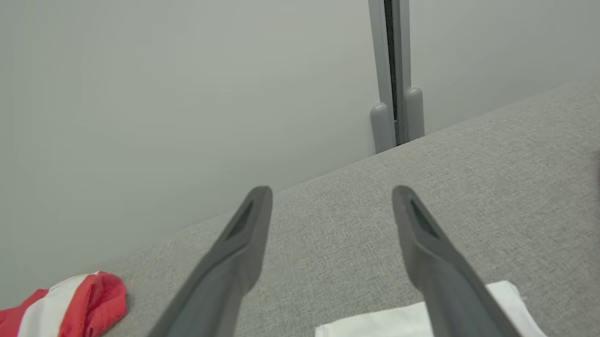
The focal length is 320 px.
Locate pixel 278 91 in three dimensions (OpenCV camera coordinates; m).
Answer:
(-0.034, -0.134, 0.578)

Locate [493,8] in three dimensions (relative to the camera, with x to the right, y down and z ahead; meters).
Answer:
(0.371, -0.310, 0.584)

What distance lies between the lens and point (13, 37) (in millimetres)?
458

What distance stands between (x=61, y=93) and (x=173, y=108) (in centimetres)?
15.0

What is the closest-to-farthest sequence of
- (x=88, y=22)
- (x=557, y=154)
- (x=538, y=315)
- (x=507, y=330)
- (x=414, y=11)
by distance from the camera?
(x=507, y=330), (x=538, y=315), (x=557, y=154), (x=88, y=22), (x=414, y=11)

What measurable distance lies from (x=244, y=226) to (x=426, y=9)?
61.4 cm

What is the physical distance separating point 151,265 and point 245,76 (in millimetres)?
350

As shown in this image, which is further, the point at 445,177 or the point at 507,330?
the point at 445,177

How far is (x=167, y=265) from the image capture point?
0.298m

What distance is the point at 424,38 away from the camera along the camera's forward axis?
594 mm

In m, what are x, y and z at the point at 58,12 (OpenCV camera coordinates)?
(-0.311, -0.202, 0.457)

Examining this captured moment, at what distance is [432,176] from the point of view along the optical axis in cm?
27.9

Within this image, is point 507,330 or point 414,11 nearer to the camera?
point 507,330

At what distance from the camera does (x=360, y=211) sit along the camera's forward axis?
27.3 centimetres

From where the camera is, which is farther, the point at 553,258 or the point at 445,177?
the point at 445,177

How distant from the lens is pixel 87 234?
25.26 inches

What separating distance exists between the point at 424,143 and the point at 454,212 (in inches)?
4.29

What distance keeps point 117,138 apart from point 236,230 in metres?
0.550

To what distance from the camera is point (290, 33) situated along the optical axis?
532 mm

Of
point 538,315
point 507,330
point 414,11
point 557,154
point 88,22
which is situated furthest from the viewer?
point 414,11

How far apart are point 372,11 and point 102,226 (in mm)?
632

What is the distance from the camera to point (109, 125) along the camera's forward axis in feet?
1.794

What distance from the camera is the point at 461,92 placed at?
676 millimetres
